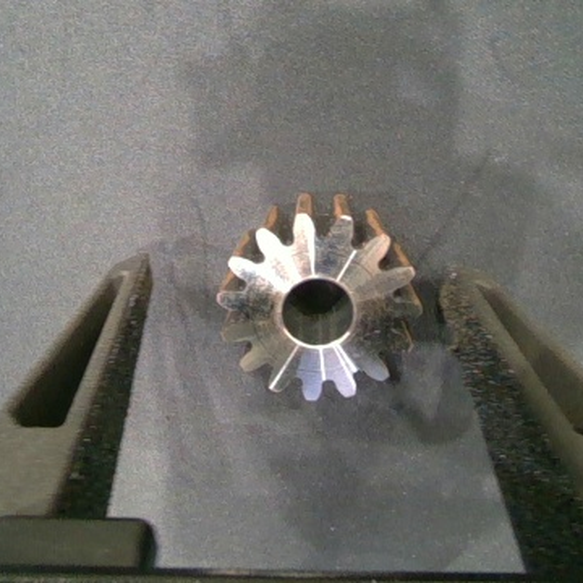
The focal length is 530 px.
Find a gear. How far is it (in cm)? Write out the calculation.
Location: (323, 306)
Opposite edges: (244, 343), (400, 251)
Apparent span = sqrt((400 - 244)^2 + (343 - 251)^2) = 181 px
Real span ≈ 4.1 cm
Distance from the camera = focal length * real span / apparent span = 530 * 4.1 / 181 = 12.0 cm
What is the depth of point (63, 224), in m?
0.138
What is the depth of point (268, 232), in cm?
11.6
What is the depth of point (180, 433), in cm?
15.7
